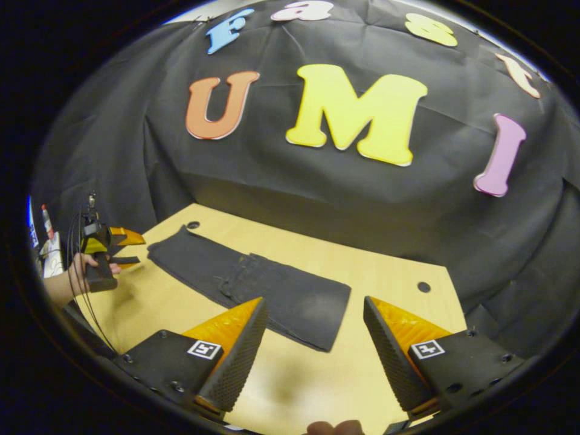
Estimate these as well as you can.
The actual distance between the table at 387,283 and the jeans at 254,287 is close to 385 millimetres.
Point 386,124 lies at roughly 405 millimetres from the camera.
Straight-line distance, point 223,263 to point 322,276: 286 millimetres.
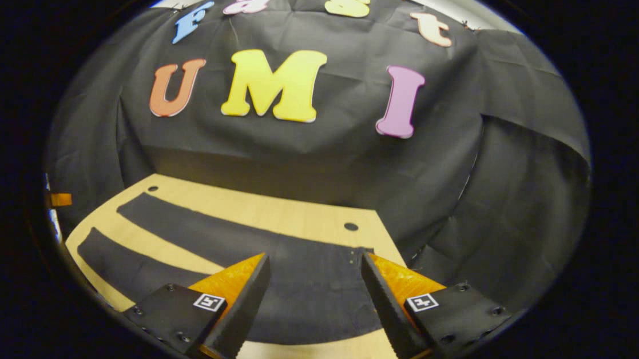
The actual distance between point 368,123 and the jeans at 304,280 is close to 585 millimetres.
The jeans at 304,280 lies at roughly 366 millimetres from the camera.
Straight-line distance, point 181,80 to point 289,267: 900 millimetres.
